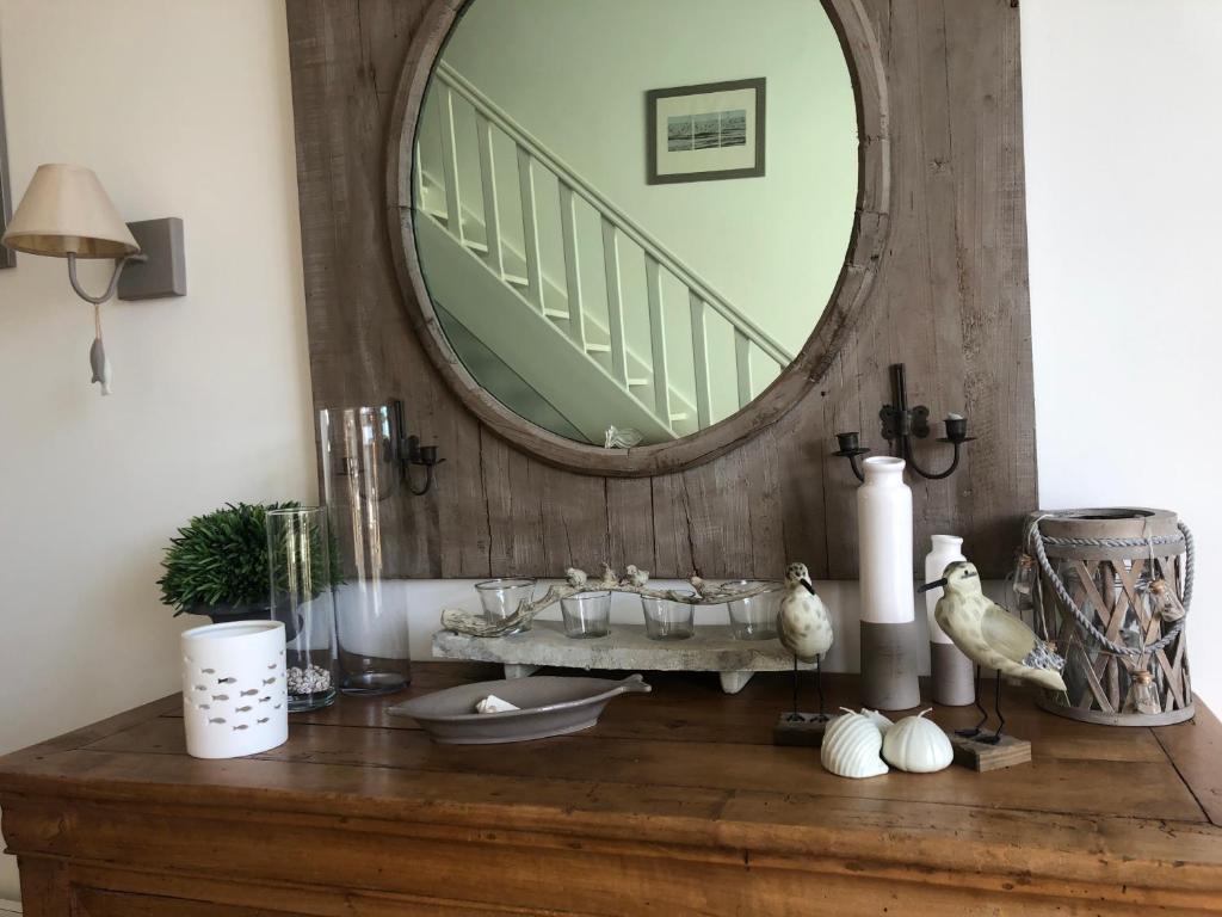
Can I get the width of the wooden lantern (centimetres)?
17 cm
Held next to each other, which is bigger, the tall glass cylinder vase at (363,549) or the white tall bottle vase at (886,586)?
the tall glass cylinder vase
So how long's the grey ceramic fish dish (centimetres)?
31 cm
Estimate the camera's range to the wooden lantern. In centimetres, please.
155 cm
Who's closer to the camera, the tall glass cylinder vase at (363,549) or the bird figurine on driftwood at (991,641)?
the bird figurine on driftwood
